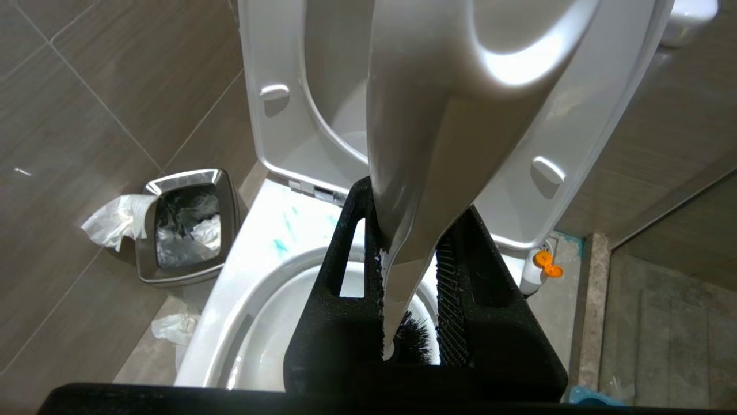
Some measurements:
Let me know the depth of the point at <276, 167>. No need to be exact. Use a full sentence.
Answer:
The camera is separated from the point at <276, 167> by 543 mm.
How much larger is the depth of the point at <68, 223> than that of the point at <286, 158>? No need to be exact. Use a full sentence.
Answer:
With the point at <286, 158> set to zero depth, the point at <68, 223> sits at 93 mm.
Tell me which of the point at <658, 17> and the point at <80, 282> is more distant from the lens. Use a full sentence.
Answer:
Between the point at <80, 282> and the point at <658, 17>, the one that lies farther from the camera is the point at <80, 282>.
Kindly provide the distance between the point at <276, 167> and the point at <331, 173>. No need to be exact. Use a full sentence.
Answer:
The distance from the point at <276, 167> to the point at <331, 173> is 93 mm.
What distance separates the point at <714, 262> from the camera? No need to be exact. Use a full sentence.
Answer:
The point at <714, 262> appears at a camera distance of 834 mm.
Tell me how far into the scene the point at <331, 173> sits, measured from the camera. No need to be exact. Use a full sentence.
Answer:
From the viewpoint of this photo, the point at <331, 173> is 507 mm away.
